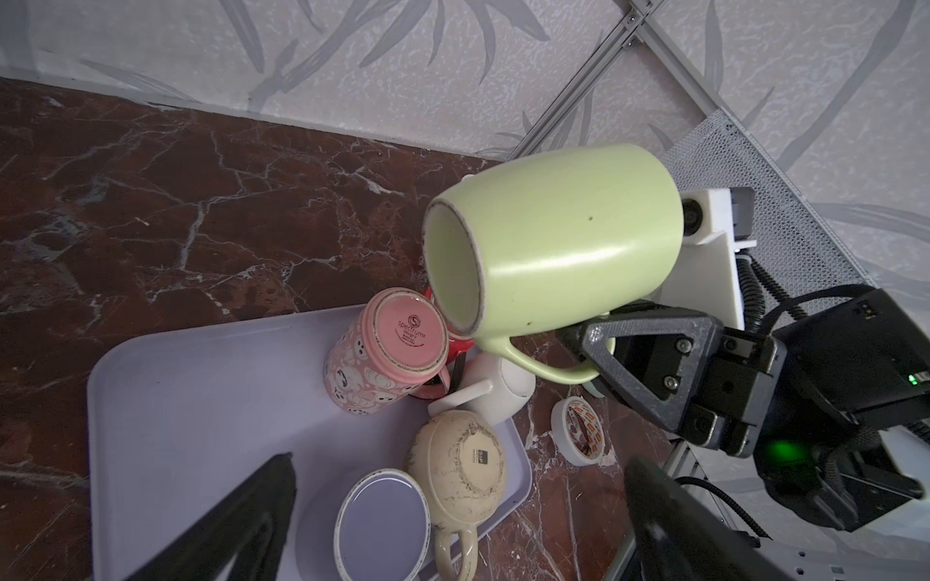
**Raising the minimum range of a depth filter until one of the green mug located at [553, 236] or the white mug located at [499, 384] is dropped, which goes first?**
The green mug

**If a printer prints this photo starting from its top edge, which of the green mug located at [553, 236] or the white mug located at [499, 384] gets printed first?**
The green mug

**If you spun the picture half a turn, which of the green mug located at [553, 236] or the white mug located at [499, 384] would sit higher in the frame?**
The white mug

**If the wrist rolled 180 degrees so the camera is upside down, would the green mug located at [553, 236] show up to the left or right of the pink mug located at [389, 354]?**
Left

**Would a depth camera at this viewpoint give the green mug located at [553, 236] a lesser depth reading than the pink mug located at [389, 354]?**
Yes

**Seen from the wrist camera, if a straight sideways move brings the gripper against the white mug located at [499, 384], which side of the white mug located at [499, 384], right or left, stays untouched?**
Right

